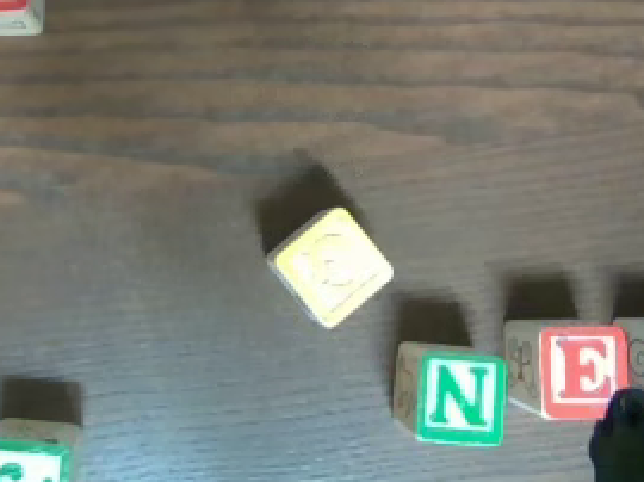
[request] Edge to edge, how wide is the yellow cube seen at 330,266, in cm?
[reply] 3.2 cm
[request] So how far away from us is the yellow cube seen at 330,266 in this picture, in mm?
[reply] 261 mm
